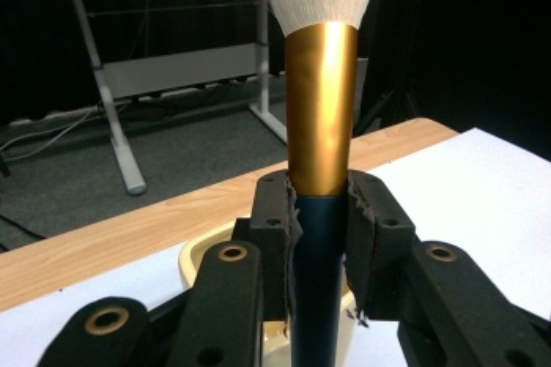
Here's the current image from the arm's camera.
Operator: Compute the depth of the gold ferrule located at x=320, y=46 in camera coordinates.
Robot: Somewhere near 0.083 m.
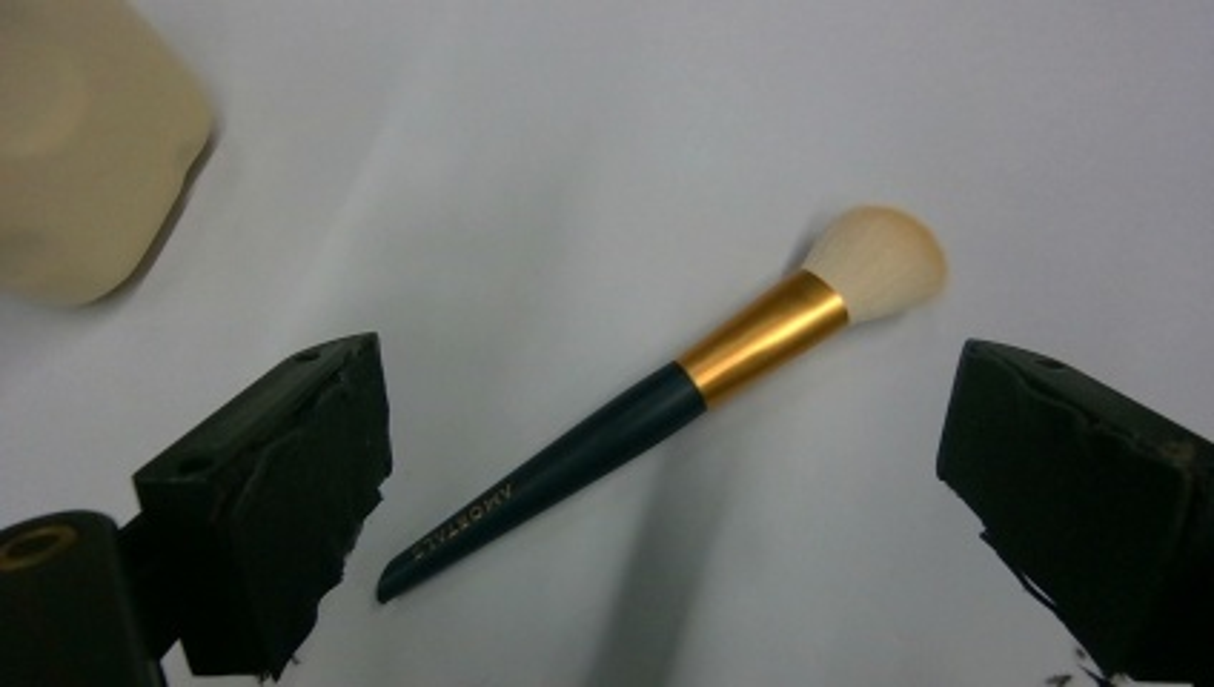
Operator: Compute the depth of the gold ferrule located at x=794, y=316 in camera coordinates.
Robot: Somewhere near 0.167 m.
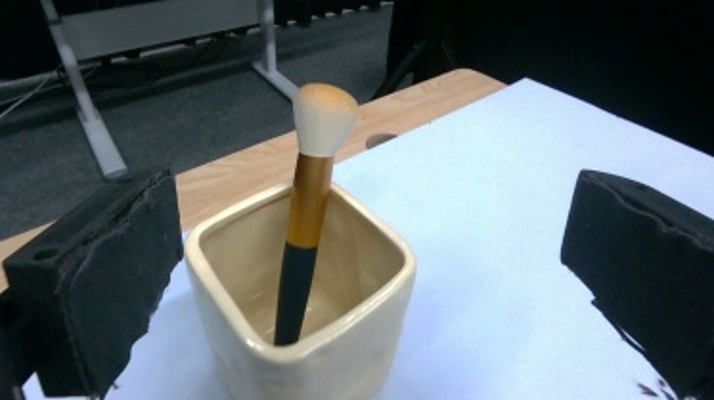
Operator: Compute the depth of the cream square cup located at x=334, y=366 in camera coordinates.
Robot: Somewhere near 0.164 m.
